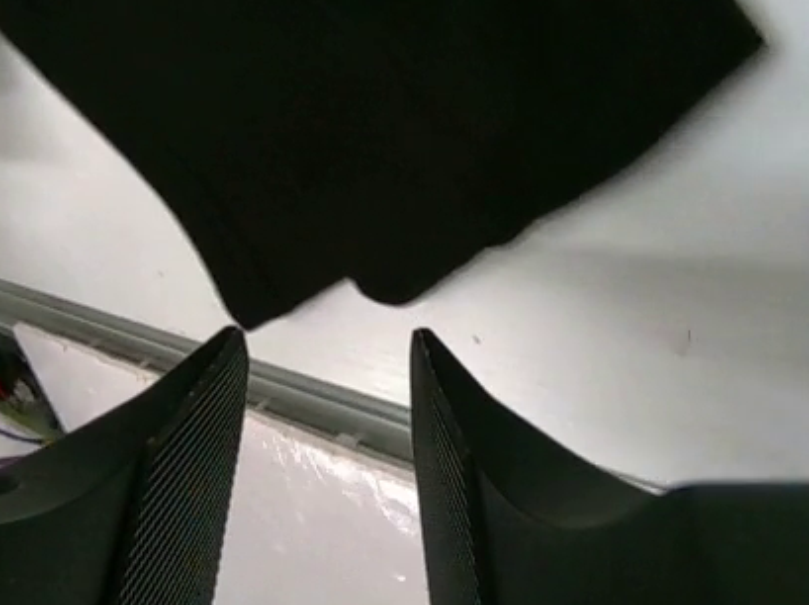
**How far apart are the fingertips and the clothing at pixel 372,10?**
8.3 cm

